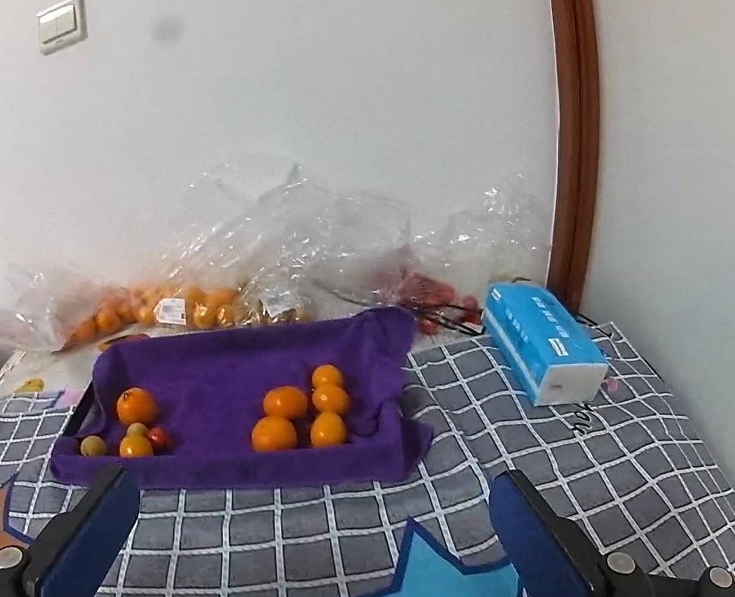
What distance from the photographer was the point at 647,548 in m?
0.234

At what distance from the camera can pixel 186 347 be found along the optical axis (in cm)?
47.5

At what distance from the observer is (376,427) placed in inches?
14.74

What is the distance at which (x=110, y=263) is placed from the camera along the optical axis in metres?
0.603

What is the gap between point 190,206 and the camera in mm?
524

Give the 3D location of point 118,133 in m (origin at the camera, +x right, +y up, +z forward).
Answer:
(-0.365, 0.267, 0.522)

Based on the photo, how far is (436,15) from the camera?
52.1 cm

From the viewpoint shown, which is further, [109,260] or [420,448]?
[109,260]

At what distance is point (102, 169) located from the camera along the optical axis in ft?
1.768

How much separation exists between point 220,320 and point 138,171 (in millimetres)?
274

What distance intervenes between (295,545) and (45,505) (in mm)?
250

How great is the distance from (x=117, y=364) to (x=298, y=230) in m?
0.285

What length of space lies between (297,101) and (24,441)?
1.894 ft

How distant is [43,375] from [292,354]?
0.375 m

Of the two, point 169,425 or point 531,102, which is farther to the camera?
point 531,102

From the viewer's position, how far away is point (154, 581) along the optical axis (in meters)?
0.226

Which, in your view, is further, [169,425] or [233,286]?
[233,286]

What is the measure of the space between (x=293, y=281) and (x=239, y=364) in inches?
5.06

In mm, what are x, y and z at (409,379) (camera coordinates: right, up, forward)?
(47, -87, 452)

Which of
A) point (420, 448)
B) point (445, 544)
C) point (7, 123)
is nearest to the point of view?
point (445, 544)

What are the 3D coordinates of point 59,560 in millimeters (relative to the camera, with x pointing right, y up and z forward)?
(-58, -49, 52)

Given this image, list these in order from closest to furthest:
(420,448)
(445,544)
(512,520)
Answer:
1. (512,520)
2. (445,544)
3. (420,448)

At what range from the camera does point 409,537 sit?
276 millimetres
